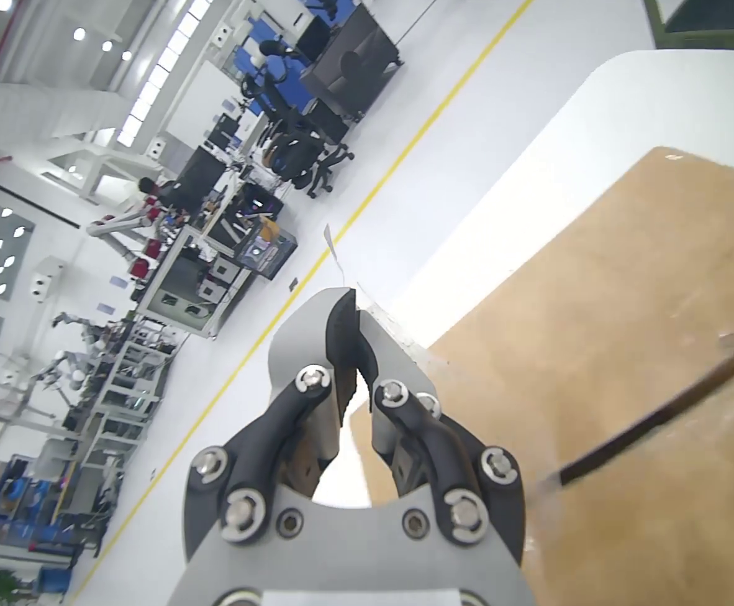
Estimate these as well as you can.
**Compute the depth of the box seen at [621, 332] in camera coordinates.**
0.15 m

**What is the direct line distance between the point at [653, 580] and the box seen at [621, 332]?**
0.11 m

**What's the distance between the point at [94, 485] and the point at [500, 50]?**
6.42 m

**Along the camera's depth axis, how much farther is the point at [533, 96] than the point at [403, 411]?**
1.41 m

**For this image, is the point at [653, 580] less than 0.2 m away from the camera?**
yes

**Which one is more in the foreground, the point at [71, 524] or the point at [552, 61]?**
the point at [552, 61]

